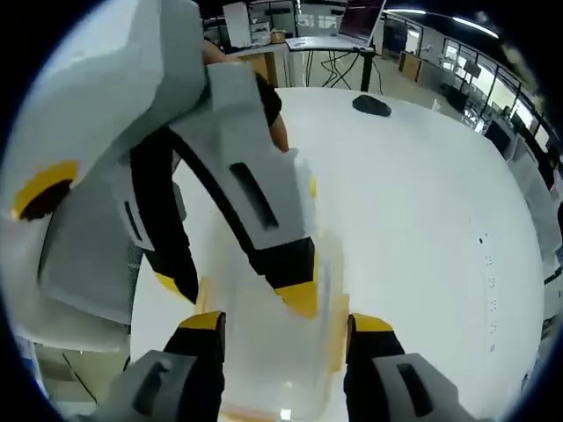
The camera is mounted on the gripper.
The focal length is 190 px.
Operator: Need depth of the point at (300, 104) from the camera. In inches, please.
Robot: 15.4 in
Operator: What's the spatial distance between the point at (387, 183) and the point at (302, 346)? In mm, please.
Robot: 261 mm
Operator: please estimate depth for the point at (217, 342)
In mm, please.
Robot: 67 mm
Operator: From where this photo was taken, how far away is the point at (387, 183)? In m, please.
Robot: 0.256 m
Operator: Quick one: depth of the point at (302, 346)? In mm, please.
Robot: 168 mm
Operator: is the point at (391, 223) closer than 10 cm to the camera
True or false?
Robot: false
